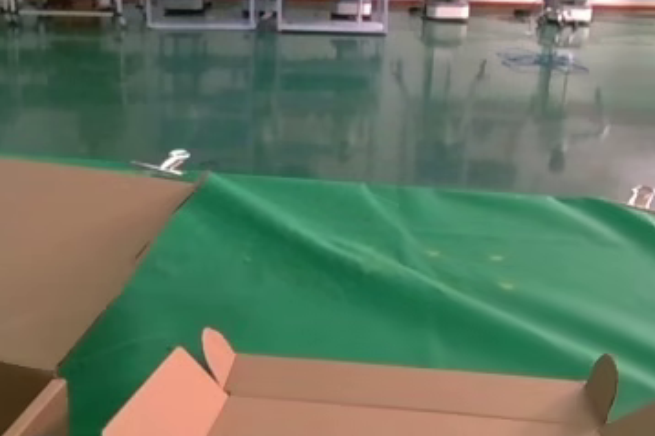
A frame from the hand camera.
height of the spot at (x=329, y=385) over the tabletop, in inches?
About 0.0 in
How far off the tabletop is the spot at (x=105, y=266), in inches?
About 2.7 in
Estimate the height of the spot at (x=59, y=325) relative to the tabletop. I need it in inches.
About 2.3 in
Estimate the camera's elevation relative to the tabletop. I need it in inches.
About 11.6 in
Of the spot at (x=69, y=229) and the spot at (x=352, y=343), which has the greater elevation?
The spot at (x=69, y=229)
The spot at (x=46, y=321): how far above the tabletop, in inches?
About 2.3 in
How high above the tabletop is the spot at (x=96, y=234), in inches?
About 2.9 in
